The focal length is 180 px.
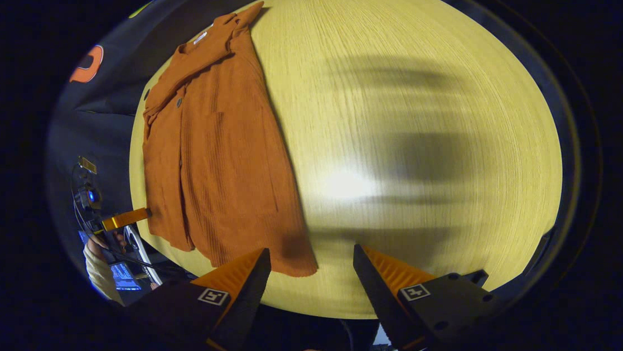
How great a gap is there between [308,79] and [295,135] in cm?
7.2

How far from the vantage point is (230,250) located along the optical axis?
0.196m

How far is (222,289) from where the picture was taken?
0.235 feet

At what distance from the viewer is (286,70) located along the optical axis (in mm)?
174

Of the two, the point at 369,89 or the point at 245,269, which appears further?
the point at 369,89

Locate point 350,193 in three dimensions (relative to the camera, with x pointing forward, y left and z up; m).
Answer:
(0.150, -0.033, -0.017)

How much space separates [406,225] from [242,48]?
1.068 feet

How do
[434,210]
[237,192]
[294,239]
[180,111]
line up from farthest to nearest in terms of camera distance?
[180,111], [237,192], [294,239], [434,210]

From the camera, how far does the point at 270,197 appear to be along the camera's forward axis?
0.172 meters

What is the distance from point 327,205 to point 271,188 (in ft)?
0.188

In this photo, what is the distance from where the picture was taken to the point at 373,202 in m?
0.143

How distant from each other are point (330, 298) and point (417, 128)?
21.7 centimetres

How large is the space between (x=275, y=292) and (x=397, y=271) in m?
0.170

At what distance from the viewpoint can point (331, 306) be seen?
0.158m

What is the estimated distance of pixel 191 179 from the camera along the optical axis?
226 mm

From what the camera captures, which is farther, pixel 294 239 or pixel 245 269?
pixel 294 239

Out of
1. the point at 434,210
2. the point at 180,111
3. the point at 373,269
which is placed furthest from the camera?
the point at 180,111

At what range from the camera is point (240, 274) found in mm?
93

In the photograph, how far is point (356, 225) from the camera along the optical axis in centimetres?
14.8

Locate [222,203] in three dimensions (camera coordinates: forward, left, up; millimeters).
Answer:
(201, 110, -40)

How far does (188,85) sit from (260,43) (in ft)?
0.573

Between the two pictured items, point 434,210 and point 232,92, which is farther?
point 232,92

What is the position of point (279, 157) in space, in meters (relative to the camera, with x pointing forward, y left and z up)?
(0.169, 0.031, 0.019)
